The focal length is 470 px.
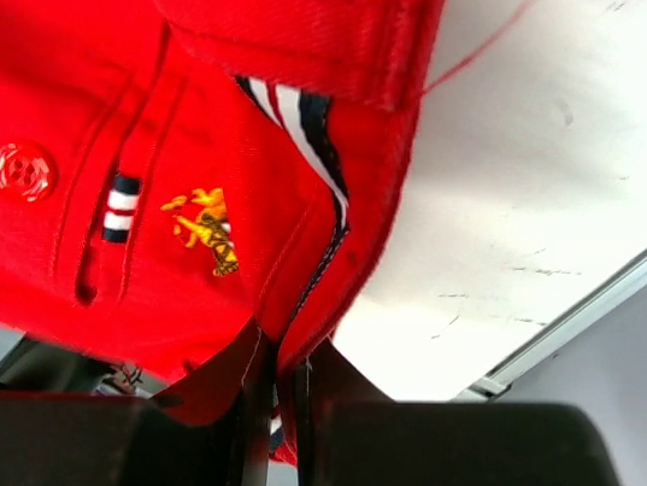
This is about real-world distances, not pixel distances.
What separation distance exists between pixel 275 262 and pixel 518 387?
180 millimetres

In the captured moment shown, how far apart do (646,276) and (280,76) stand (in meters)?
0.165

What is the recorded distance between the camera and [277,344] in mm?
109

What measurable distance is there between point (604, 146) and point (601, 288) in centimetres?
6.4

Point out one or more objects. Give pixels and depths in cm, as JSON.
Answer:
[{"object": "waistband", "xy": [164, 206], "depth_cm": 16.9}]

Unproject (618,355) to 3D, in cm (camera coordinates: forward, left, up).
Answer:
(19.7, -12.3, -4.7)

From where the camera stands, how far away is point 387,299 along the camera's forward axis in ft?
0.728

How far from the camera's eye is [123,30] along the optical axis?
14.7 cm

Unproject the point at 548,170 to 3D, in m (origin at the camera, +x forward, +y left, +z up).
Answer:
(0.157, -0.074, 0.024)

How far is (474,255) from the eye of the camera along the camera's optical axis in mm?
190

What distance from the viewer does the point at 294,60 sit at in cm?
9.0

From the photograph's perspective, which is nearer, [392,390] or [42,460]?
[42,460]

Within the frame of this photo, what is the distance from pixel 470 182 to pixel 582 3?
61 millimetres

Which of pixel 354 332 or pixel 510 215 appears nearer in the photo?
pixel 510 215

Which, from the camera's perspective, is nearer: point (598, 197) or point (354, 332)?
point (598, 197)

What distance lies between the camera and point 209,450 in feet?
0.143

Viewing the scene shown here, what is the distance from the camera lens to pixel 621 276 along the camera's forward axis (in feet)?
0.588

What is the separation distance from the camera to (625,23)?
12.6cm
